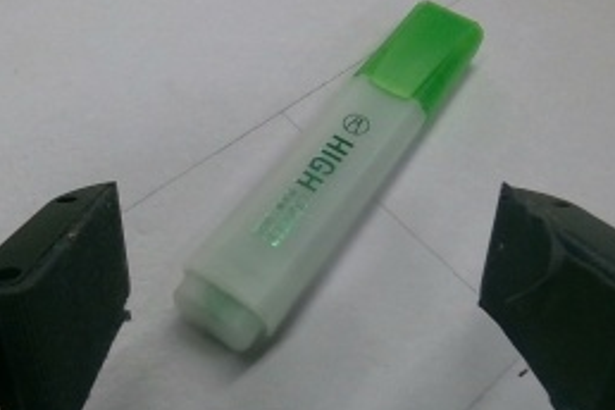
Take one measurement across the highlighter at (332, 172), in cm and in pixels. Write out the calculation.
Physical size: about 2.4 cm
Edges: (293, 143), (370, 200)
Size in the image = sqrt((370 - 293)^2 + (200 - 143)^2) = 96 px
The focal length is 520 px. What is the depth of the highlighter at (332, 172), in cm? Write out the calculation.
Distance = focal length * physical size / size in the image = 520 * 2.4 / 96 = 13.0 cm
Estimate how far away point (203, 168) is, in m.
0.144
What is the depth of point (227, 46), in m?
0.165
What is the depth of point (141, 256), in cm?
13.2
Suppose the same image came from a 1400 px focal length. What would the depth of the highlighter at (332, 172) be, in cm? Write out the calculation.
Distance = focal length * physical size / size in the image = 1400 * 2.4 / 96 = 35.0 cm
